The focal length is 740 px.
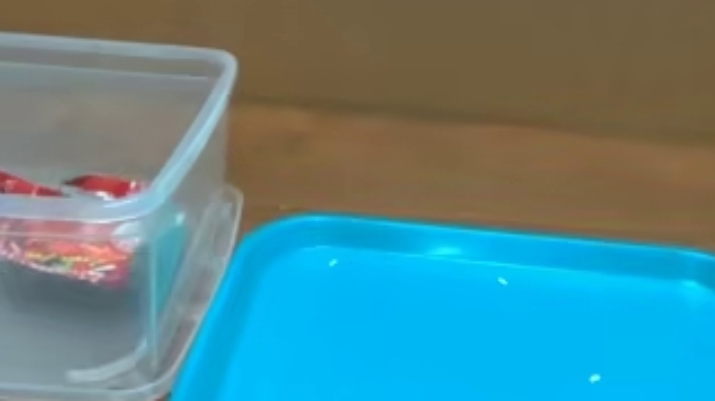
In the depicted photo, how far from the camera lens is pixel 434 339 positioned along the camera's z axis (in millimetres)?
368

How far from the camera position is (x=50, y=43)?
0.411 meters

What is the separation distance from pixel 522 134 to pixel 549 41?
0.254ft

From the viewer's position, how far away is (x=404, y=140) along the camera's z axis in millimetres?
579

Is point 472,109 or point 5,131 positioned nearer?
point 5,131

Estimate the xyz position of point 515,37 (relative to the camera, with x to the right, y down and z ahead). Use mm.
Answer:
(128, -131, 587)

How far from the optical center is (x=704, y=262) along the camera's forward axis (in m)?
0.420

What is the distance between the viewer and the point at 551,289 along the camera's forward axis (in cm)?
40.8

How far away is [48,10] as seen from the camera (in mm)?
605

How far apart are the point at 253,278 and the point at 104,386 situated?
10.0cm

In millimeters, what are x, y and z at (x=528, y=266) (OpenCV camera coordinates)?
(101, 39, 426)

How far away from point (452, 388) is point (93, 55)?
260mm

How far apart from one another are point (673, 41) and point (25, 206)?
507mm

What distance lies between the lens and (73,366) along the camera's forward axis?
318 mm

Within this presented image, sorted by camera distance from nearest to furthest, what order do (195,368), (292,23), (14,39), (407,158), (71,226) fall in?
(71,226), (195,368), (14,39), (407,158), (292,23)

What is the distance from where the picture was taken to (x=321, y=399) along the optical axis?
0.327 meters

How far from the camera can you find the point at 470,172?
0.538 metres

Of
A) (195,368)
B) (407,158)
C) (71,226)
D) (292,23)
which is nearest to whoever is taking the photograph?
(71,226)

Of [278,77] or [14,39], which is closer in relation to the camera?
[14,39]

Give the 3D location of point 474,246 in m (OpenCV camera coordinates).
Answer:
(0.069, 0.027, 0.429)

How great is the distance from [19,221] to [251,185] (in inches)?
9.66

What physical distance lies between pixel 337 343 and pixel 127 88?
18.8 cm
